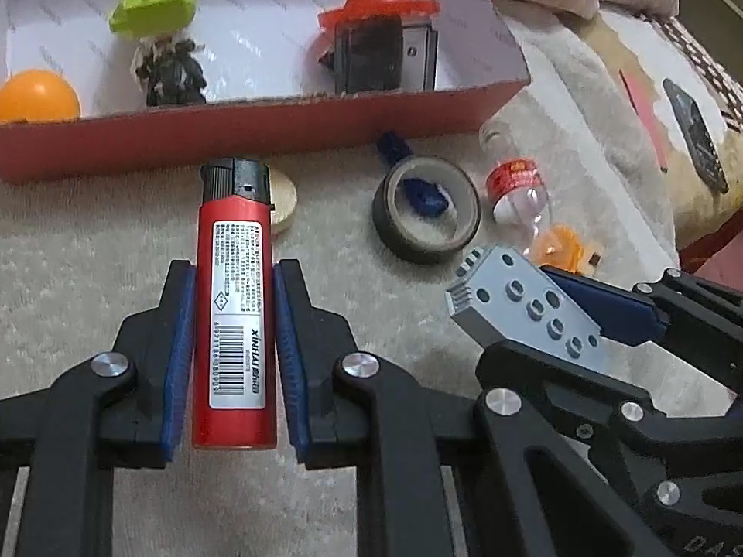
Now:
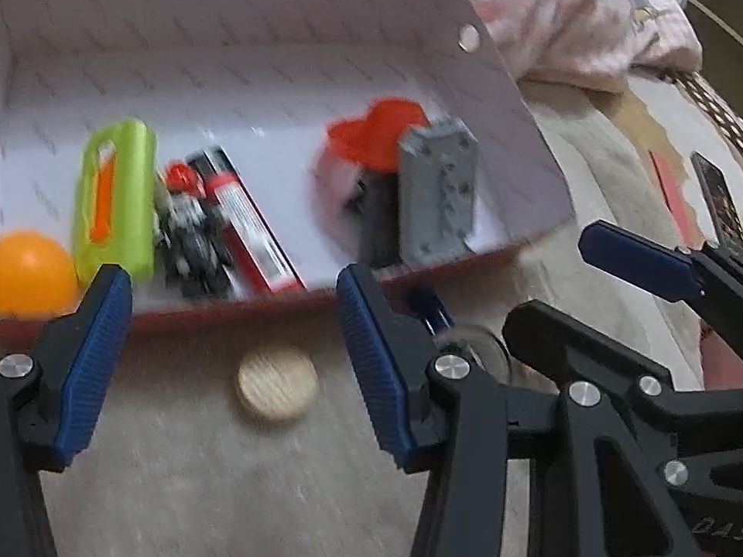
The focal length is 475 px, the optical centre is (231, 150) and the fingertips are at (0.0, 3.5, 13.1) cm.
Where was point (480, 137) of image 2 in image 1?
[440, 17]
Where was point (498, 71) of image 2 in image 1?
out of view
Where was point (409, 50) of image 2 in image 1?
out of view
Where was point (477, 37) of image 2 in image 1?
out of view
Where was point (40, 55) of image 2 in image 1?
out of view
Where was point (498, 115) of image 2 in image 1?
out of view
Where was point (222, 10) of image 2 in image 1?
out of view
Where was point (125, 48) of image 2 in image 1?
out of view
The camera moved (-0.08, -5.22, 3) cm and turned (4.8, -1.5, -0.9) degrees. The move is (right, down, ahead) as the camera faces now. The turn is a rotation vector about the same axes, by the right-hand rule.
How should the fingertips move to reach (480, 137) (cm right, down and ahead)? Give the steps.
Same point in image 1: (440, 17)
Lens distortion: too large to triangulate
Depth ≈ 26.6 cm
Right of the camera ≈ 15.4 cm
Down from the camera ≈ -0.8 cm
Offset = (right, down, depth) − fingertips = (15.4, -0.8, 26.6) − (0.0, 3.5, 13.1) = (15.4, -4.3, 13.5) cm
Between the fingers? no
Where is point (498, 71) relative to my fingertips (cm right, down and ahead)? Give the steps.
Same point in image 1: out of view, so can't triangulate
Depth ≈ 24.7 cm
Right of the camera ≈ 15.8 cm
Down from the camera ≈ -4.7 cm
Offset = (right, down, depth) − fingertips = (15.8, -4.7, 24.7) − (0.0, 3.5, 13.1) = (15.8, -8.2, 11.6) cm
Between the fingers? no
